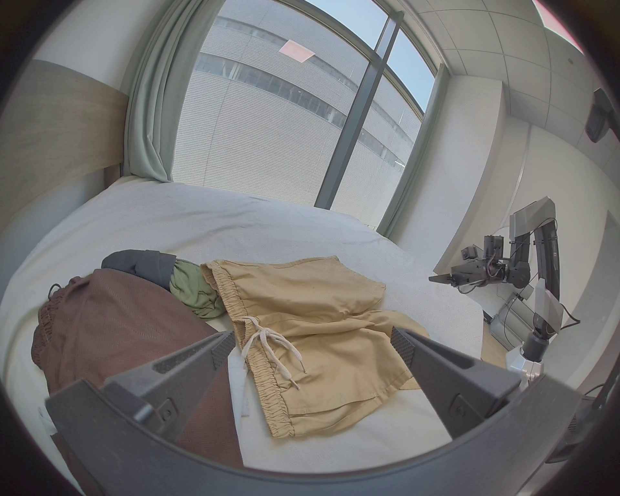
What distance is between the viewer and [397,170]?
71.38 inches

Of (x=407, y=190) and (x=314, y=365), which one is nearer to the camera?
(x=314, y=365)

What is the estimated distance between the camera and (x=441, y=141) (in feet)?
4.80

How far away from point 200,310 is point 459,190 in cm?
234.1

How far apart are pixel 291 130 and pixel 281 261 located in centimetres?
112.7

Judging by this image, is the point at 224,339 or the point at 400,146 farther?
the point at 400,146

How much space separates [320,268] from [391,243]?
1.01 m

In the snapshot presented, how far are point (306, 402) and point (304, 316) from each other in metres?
0.15

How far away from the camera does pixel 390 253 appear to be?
100.7 cm

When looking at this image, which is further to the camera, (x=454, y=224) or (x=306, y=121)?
(x=454, y=224)

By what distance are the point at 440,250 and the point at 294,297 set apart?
2059 mm

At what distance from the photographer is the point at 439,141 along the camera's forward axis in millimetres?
1482

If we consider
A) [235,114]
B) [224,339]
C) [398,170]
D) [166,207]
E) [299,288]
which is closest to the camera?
[224,339]

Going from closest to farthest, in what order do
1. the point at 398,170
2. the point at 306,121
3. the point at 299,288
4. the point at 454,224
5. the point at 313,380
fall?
1. the point at 313,380
2. the point at 299,288
3. the point at 306,121
4. the point at 454,224
5. the point at 398,170

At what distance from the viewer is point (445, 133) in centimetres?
141.0

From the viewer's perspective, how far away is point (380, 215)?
2053mm

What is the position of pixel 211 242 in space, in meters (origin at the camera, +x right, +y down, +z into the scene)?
(-0.280, -0.016, 0.432)

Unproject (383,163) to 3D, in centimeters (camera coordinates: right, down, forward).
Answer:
(81.1, -94.7, 163.9)

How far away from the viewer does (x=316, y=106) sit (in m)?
1.10

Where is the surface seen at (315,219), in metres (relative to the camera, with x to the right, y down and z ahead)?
(0.034, -0.185, 1.060)

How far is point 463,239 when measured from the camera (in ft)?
5.81

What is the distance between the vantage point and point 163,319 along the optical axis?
174mm

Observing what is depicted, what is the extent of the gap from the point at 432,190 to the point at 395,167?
1.746ft
